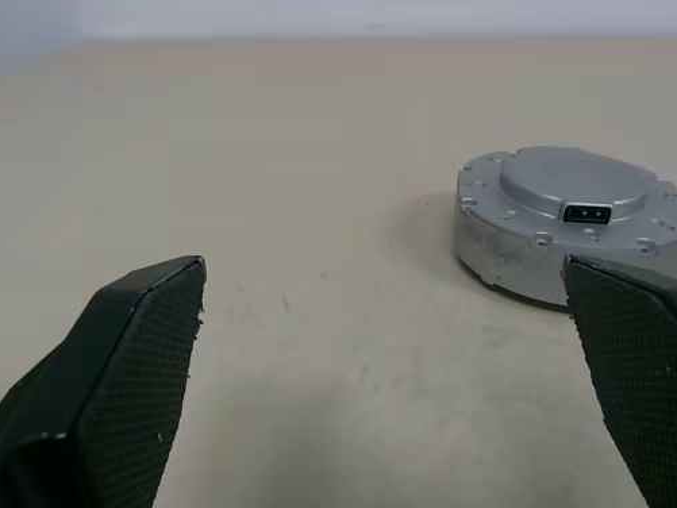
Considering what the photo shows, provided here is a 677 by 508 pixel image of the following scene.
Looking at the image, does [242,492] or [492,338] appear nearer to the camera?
[242,492]

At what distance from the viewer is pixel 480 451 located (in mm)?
143

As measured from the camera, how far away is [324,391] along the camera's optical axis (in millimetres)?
164

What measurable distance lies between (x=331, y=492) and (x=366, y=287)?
8.7cm

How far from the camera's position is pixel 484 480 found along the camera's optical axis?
0.444ft

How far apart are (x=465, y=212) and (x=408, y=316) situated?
0.046 metres

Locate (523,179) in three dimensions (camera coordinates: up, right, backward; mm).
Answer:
(28, 70, -199)

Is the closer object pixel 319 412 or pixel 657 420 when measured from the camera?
pixel 657 420

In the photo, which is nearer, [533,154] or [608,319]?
[608,319]

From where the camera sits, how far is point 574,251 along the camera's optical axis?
17.5 cm

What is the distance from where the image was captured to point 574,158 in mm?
214

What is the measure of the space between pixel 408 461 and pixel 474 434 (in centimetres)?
2.1

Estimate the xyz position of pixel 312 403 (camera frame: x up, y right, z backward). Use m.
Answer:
(-0.044, -0.008, -0.159)

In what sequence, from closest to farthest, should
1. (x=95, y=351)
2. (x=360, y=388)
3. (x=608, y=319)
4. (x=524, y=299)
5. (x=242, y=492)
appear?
(x=95, y=351) → (x=608, y=319) → (x=242, y=492) → (x=360, y=388) → (x=524, y=299)

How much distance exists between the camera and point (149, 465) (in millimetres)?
76

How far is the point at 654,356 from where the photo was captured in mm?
75

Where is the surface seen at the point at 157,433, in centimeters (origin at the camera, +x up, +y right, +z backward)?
(-2.6, -2.6, -7.9)

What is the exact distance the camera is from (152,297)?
3.00 inches

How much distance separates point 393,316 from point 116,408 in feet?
0.443

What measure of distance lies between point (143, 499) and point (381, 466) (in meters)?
0.080

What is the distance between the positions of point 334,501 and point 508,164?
0.142 metres

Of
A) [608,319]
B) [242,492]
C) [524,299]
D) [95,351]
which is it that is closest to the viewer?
[95,351]

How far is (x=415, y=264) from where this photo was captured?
0.220m
